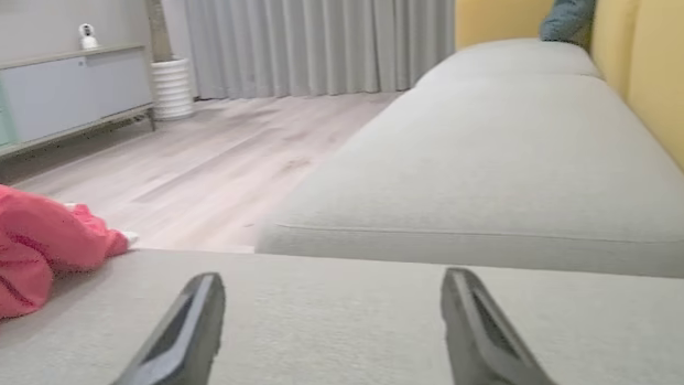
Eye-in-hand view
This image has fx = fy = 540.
<question>Depth of the spot at x=372, y=45 from the viewer, in cm? Leave out the unit.</question>
<answer>390</answer>
<question>How far does the spot at x=187, y=42 lie from the point of view of this shot, in cm? Leave out the unit.</question>
<answer>429</answer>
<question>The spot at x=637, y=320 or the spot at x=121, y=130: which one is nearer the camera?</question>
<answer>spot at x=637, y=320</answer>
<question>Of the spot at x=615, y=227 and the spot at x=133, y=222, is the latter farther from the camera? True or false?</question>
<answer>true</answer>
<question>Along the viewing direction, how far away is the spot at x=19, y=361, in cm? Leave out the unit.</question>
<answer>36</answer>
<question>Between the spot at x=133, y=222 and the spot at x=615, y=227, how far is it, in cm? Leave out the unit.</question>
<answer>152</answer>
<question>Using depth, how far is the spot at x=19, y=361 from the spot at x=372, y=45, in cm? Leave out the unit.</question>
<answer>374</answer>
